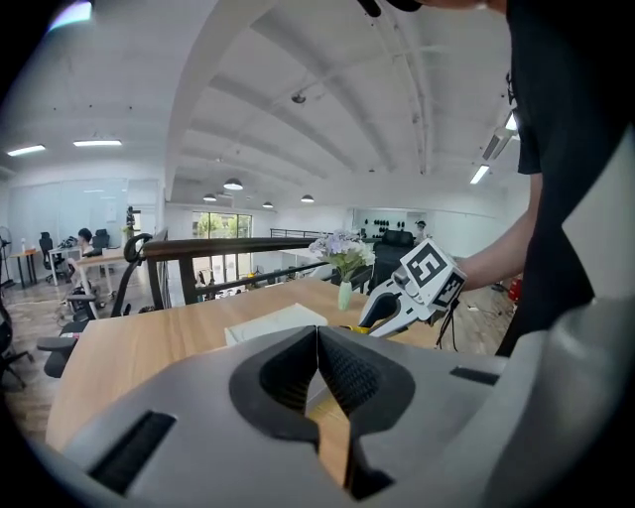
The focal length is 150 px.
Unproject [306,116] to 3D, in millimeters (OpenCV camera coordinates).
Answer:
(-254, -2977, 2583)

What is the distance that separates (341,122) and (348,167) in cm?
210.8

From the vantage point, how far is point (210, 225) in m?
5.432

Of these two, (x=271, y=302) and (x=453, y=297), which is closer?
(x=453, y=297)

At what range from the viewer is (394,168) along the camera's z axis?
445.3 cm

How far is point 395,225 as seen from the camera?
5429mm

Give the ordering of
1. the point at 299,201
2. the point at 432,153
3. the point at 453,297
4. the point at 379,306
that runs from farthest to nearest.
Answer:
the point at 299,201, the point at 432,153, the point at 379,306, the point at 453,297

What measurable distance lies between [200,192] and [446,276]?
738.7 cm

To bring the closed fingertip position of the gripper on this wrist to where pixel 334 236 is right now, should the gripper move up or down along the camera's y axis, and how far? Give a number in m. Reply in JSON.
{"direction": "up", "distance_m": 0.120}

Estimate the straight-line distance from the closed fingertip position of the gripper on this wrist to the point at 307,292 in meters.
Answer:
0.697

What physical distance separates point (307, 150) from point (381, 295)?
15.853 ft

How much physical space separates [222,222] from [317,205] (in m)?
4.074

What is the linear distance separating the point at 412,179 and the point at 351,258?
18.439ft

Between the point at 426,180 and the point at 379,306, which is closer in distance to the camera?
the point at 379,306

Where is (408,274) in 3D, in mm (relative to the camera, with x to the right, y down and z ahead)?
(142, 33, 213)

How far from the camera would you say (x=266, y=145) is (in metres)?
3.566

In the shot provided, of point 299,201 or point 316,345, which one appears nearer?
point 316,345

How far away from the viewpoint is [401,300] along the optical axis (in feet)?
0.749

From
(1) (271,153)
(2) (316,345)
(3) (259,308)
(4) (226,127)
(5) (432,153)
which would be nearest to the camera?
(2) (316,345)

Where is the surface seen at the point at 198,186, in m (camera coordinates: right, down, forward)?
(-4.765, -2.713, 4.799)

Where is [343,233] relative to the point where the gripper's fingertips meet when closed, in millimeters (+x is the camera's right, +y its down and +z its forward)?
(96, -133, 483)

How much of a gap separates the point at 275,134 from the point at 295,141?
579mm

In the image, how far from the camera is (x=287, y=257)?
238.50 inches

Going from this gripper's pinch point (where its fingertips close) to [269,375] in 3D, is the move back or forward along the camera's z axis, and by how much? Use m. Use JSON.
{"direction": "back", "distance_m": 0.051}

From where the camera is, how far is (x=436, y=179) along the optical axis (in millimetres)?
3961

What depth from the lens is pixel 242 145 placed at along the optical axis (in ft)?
10.474

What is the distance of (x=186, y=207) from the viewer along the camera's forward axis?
187.59 inches
